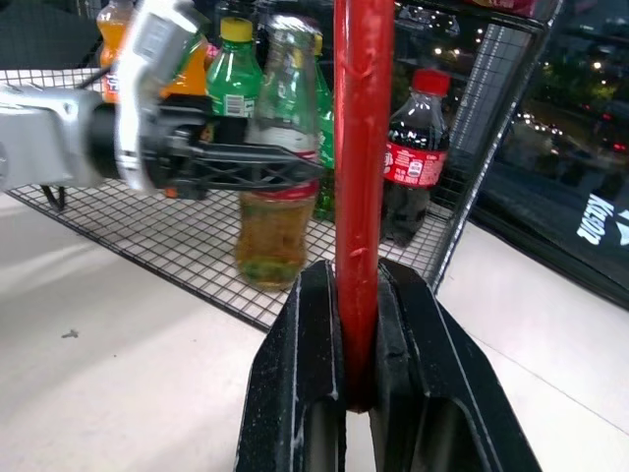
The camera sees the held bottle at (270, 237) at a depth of 28.5 centimetres.
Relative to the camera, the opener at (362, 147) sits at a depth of 6.2 centimetres.
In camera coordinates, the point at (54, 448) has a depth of 18.3 centimetres.
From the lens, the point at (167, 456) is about 18.9 centimetres away.
